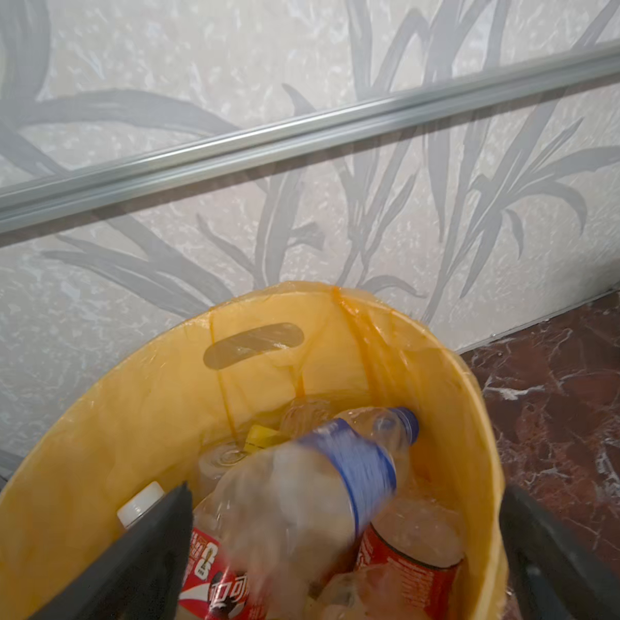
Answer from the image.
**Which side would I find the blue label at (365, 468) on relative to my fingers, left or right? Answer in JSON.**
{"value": "right"}

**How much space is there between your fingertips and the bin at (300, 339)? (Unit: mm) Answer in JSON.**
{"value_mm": 217}

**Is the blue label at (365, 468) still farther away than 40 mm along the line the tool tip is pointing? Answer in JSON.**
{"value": true}

